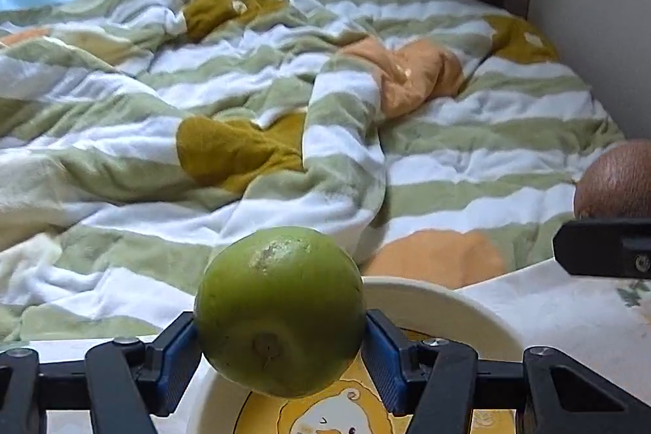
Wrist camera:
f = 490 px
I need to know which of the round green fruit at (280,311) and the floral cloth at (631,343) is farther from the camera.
In this photo, of the round green fruit at (280,311) and the floral cloth at (631,343), the more distant one is the floral cloth.
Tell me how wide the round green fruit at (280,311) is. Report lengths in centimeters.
Side to side, the width of the round green fruit at (280,311) is about 4.5 centimeters.
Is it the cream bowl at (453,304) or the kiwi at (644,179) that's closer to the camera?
Between the cream bowl at (453,304) and the kiwi at (644,179), the lens is nearest to the kiwi.
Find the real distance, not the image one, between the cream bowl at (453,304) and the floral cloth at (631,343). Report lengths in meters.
The direct distance between the cream bowl at (453,304) and the floral cloth at (631,343) works out to 0.152 meters.
